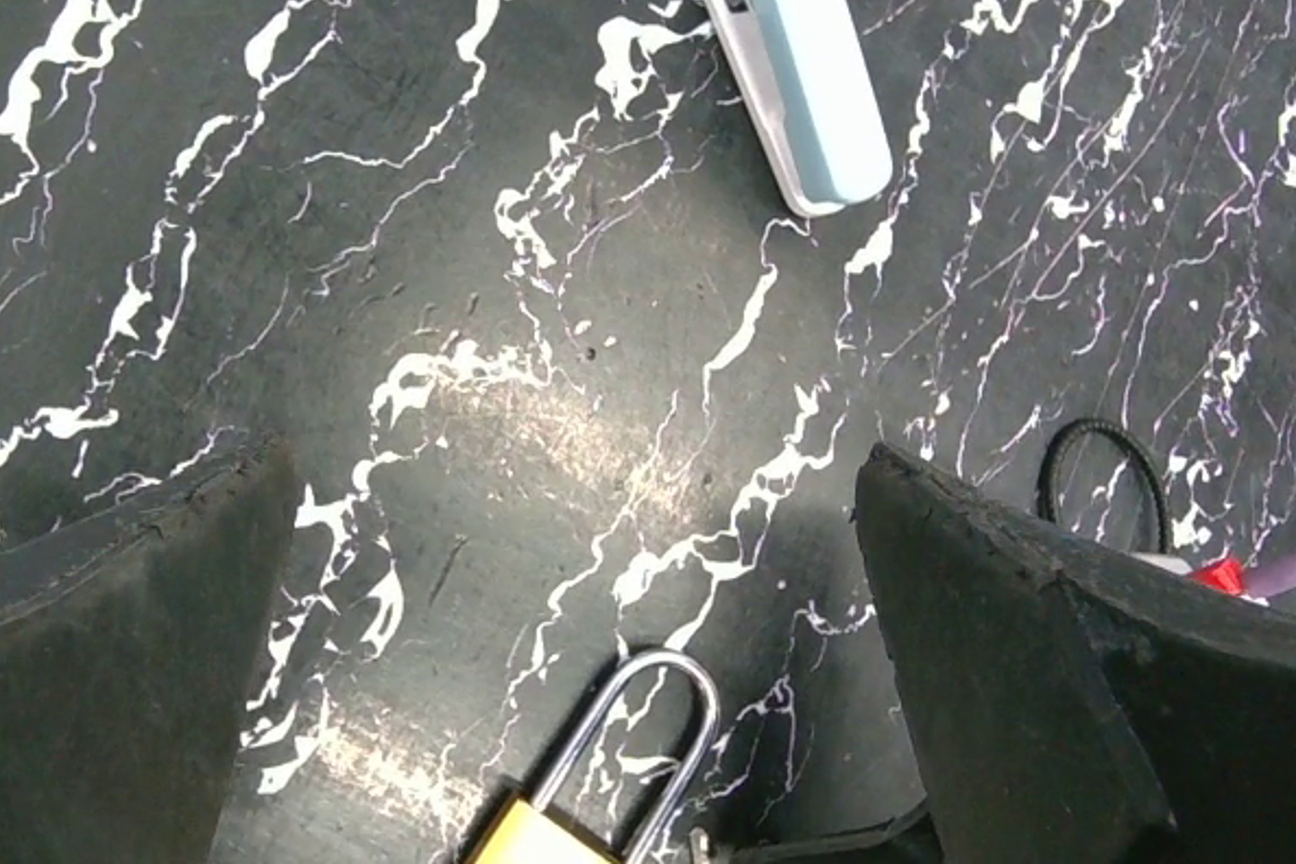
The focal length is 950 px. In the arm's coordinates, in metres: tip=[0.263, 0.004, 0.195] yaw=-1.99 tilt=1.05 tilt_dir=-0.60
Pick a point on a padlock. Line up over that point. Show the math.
Padlock: pixel (531, 825)
Going straight down, the gripper lands at: (419, 475)
Error right in the image ≈ 0.037 m
Error up in the image ≈ -0.113 m
Image right, in the arm's axes = (cos(yaw), sin(yaw)) = (cos(-1.99), sin(-1.99)) = (-0.407, -0.913)
Image up, in the arm's axes = (-sin(yaw), cos(yaw)) = (0.913, -0.407)
Move = error right × image right + error up × image up = 0.037 × (-0.407, -0.913) + (-0.113) × (0.913, -0.407) = (-0.118, 0.012) m
Target = tip + move = (0.263, 0.004) + (-0.118, 0.012) = (0.145, 0.016) m
Distance to move = √((-0.118)² + 0.012²) = 0.119 m
Lined up to begin with (within 0.02 m)? 0.119 ≥ 0.02, so no
